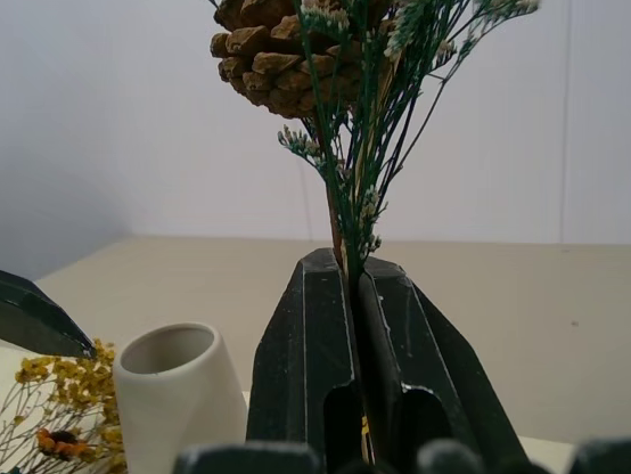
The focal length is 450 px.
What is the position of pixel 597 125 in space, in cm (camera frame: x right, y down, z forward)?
(35.0, -13.8, 55.6)

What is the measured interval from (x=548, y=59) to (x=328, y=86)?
1.887ft

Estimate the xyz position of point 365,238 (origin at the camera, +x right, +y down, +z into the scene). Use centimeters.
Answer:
(1.0, 0.0, 8.7)

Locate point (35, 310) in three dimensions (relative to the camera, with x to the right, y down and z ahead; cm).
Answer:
(-10.4, 2.7, 16.6)

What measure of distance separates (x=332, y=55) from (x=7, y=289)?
0.158 m

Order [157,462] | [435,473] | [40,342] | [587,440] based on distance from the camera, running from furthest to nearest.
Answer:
[587,440] → [157,462] → [40,342] → [435,473]

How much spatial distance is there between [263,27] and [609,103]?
0.599 m

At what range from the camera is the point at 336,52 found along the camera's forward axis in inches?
3.31

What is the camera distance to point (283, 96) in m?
0.089

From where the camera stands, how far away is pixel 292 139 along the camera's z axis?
0.309 feet

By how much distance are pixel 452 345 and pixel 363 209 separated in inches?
1.22

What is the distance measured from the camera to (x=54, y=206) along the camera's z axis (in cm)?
95.2

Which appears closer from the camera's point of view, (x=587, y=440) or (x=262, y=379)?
(x=262, y=379)

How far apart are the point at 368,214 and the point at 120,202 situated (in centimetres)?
89.5

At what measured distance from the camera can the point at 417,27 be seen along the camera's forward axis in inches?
3.20

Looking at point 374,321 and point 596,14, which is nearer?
point 374,321

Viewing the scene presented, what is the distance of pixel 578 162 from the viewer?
22.72 inches

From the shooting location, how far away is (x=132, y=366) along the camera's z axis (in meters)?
0.243

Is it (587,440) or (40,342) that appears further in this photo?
(587,440)

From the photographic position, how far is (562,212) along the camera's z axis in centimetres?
60.4

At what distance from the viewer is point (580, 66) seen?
0.541m

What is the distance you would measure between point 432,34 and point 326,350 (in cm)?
6.0

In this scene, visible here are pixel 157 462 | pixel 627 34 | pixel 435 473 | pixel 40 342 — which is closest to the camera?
pixel 435 473
